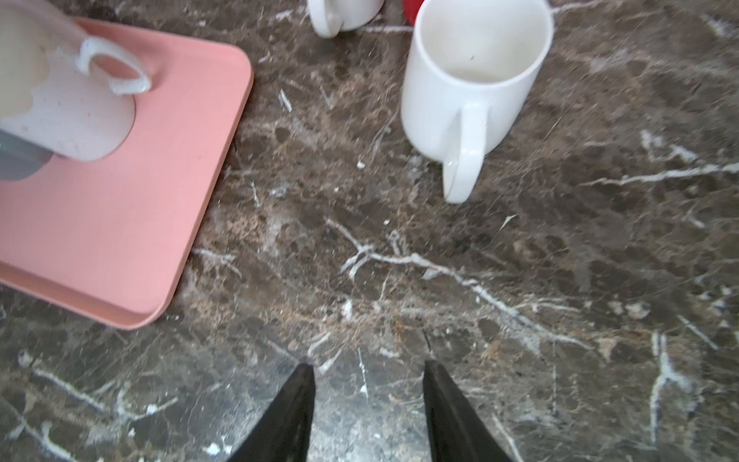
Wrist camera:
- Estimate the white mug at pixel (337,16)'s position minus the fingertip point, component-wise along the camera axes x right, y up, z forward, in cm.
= (-2.9, 23.7, 14.9)
